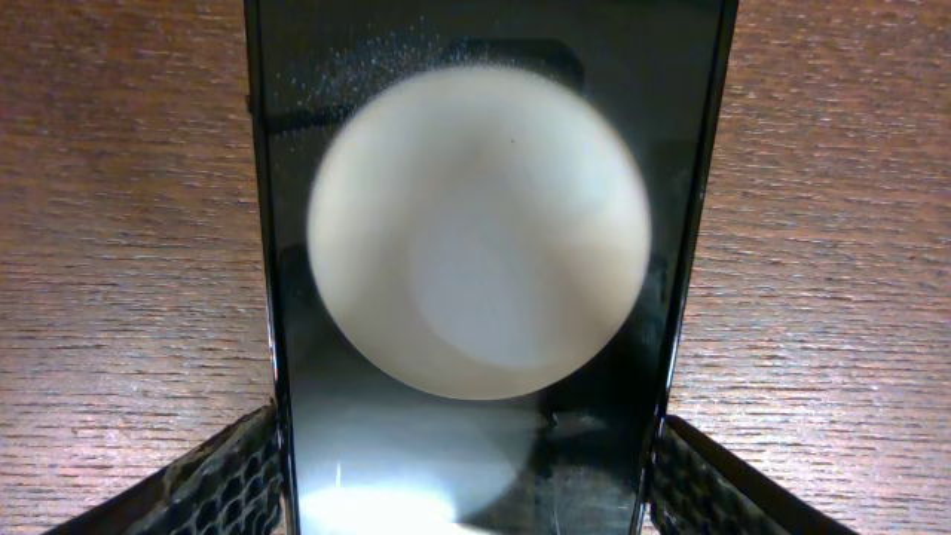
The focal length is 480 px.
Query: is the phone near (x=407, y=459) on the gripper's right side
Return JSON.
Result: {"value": false}
